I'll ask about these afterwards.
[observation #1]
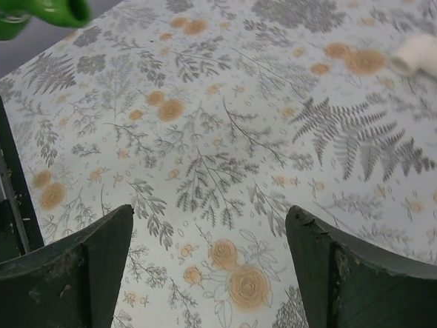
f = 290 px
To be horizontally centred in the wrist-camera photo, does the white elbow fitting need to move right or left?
Left.

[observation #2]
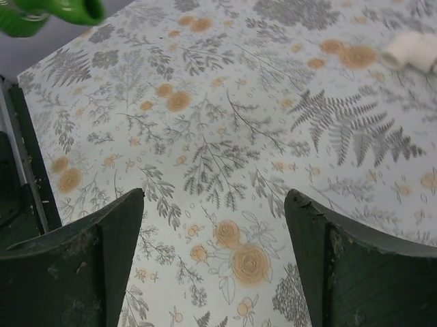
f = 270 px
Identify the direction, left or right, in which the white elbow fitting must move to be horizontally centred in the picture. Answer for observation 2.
Left.

